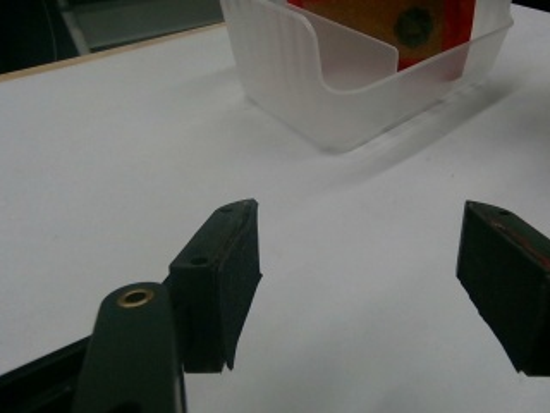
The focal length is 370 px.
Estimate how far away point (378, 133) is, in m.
0.283
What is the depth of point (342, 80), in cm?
29.6
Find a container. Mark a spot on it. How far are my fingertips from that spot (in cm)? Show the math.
Where the fingertips would meet: pixel (355, 231), depth ~ 11.4 cm
Container: pixel (306, 62), depth ~ 22.4 cm
Ahead = object depth - fingertip depth = 22.4 - 11.4 = 11.0 cm
Right of the fingertips ~ -2.0 cm
Down from the fingertips ~ -9.4 cm
Straight-line distance = sqrt(ahead**2 + right**2 + down**2) = sqrt(11.0**2 + (-2.0)**2 + (-9.4)**2) = 14.6 cm
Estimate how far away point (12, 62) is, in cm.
138.2
